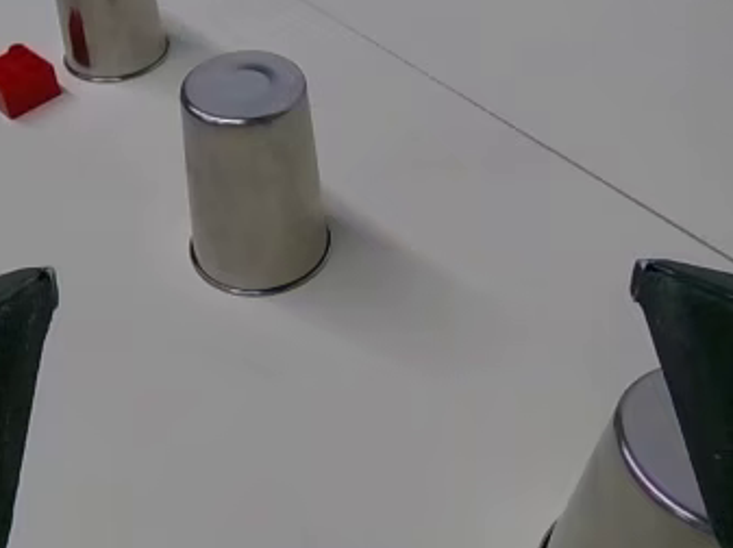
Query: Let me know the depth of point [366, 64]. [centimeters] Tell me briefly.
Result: Around 42.9 centimetres.
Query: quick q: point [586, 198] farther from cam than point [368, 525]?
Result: yes
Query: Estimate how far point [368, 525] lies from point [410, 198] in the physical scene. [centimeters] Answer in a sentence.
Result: My estimate is 14.5 centimetres.
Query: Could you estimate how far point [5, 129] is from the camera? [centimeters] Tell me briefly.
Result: Looks like 39.1 centimetres.
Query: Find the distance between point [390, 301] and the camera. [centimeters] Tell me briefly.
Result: 32.4 centimetres, roughly.
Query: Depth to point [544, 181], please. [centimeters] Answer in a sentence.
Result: The camera is 36.9 centimetres from point [544, 181].
